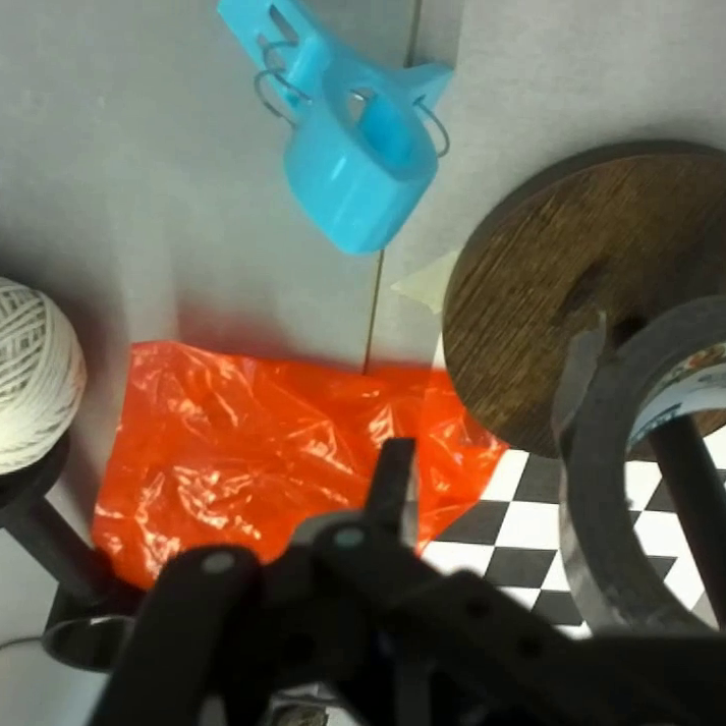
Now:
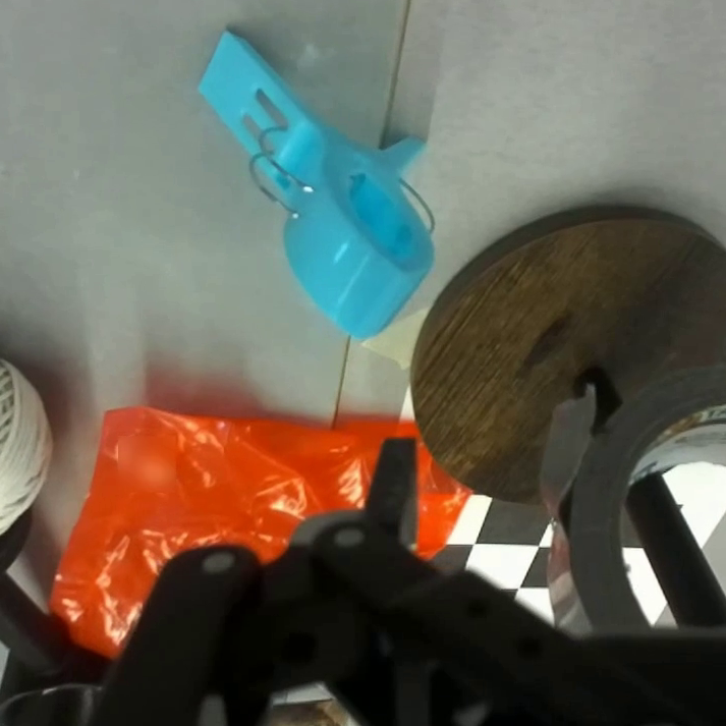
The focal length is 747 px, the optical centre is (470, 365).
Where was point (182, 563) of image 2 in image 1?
on the gripper
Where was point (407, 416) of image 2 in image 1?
[439, 364]
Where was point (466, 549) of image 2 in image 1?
[502, 505]
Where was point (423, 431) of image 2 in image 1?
[454, 379]
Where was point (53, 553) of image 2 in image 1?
[92, 484]
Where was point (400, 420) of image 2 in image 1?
[432, 367]
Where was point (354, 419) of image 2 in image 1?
[386, 364]
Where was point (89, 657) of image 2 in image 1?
[129, 590]
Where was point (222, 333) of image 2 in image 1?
[251, 271]
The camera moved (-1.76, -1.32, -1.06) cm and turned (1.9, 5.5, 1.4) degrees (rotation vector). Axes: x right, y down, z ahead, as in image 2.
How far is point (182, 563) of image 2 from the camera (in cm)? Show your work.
Same point in image 1: it moves with the camera, so can't triangulate
Depth by eye ≈ 10.8 cm
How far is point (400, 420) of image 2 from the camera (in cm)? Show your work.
Same point in image 1: (432, 367)
Lens distortion: small
With the camera's turn undone = (432, 367) rotated by (-1.9, -5.5, -1.4) degrees = (360, 394)
Disparity in x = 360 - 400 = -40 px
Pixels from centre = 360 - 470 = -110 px
Depth = (focal length * move right - pixels from centre * move ahead) / disparity = (747 * (-1.76) - (-110) * (-1.06)) / (-40) = (-1314.72 - 116.6) / (-40) = -1431.32 / (-40) = 35.8 cm
